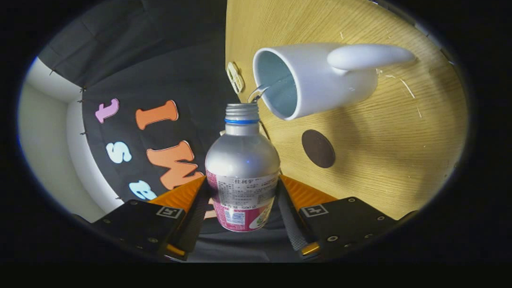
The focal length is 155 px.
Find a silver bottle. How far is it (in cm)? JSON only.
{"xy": [241, 160], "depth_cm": 10.6}
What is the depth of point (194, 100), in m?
1.000
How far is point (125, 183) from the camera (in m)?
0.874
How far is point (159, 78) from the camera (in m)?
0.913
